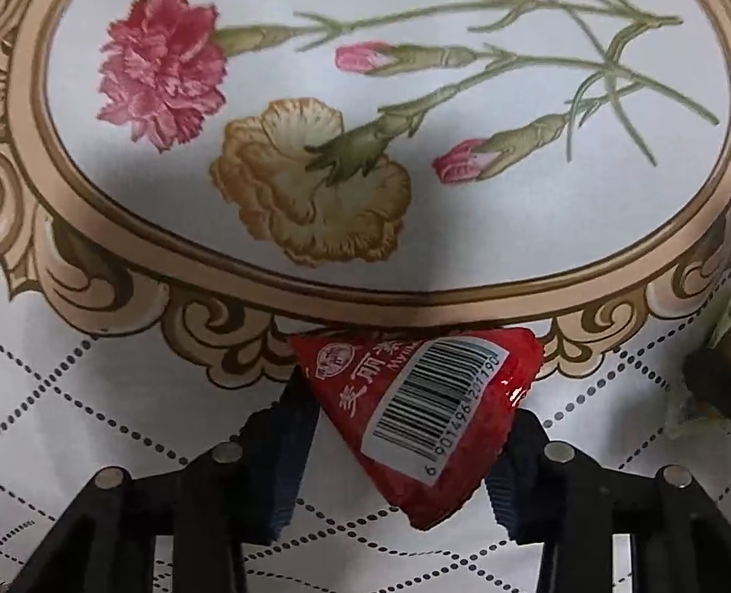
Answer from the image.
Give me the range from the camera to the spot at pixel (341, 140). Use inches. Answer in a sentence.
Measured from the camera, the spot at pixel (341, 140) is 3.5 in away.
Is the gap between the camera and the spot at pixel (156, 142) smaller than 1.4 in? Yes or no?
No.
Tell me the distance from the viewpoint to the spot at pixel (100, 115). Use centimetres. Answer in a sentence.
From the lens, the spot at pixel (100, 115) is about 8.2 cm away.
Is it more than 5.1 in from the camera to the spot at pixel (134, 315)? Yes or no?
No.
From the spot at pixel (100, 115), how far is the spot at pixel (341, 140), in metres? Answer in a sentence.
The vector from the spot at pixel (100, 115) to the spot at pixel (341, 140) has a length of 0.064 m.
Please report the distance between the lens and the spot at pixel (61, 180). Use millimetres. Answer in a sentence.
The range from the camera to the spot at pixel (61, 180) is 85 mm.
